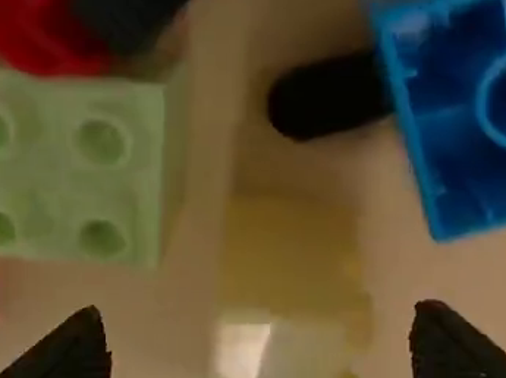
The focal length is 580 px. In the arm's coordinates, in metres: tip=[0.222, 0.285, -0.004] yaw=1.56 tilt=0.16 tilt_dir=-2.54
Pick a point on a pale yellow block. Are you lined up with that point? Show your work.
Pale yellow block: at (292, 264)
Going straight down, the gripper lands at: (261, 336)
Gap right in the picture ≈ 0.005 m
Gap up in the picture ≈ 0.013 m
Picture right, in the arm's axes = (cos(yaw), sin(yaw)) = (cos(1.56), sin(1.56)) = (0.011, 1.000)
Picture up, in the arm's axes = (-sin(yaw), cos(yaw)) = (-1.000, 0.011)
Move = gap right * picture right + gap up * picture up = 0.005 * (0.011, 1.000) + 0.013 * (-1.000, 0.011) = (-0.013, 0.005) m
Target = tip + move = (0.222, 0.285) + (-0.013, 0.005) = (0.209, 0.290) m
Distance to move = sqrt((-0.013)^2 + 0.005^2) = 0.014 m
Lined up (within 0.02 m)? 0.014 < 0.02, so yes
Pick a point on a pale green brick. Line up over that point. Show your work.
Pale green brick: at (57, 160)
Going straight down, the gripper lands at: (261, 336)
Gap right in the picture ≈ -0.031 m
Gap up in the picture ≈ 0.031 m
Picture right, in the arm's axes = (cos(yaw), sin(yaw)) = (cos(1.56), sin(1.56)) = (0.011, 1.000)
Picture up, in the arm's axes = (-sin(yaw), cos(yaw)) = (-1.000, 0.011)
Move = gap right * picture right + gap up * picture up = -0.031 * (0.011, 1.000) + 0.031 * (-1.000, 0.011) = (-0.031, -0.031) m
Target = tip + move = (0.222, 0.285) + (-0.031, -0.031) = (0.191, 0.254) m
Distance to move = sqrt((-0.031)^2 + (-0.031)^2) = 0.044 m
Lined up already (within 0.02 m)? 0.044 >= 0.02, so no
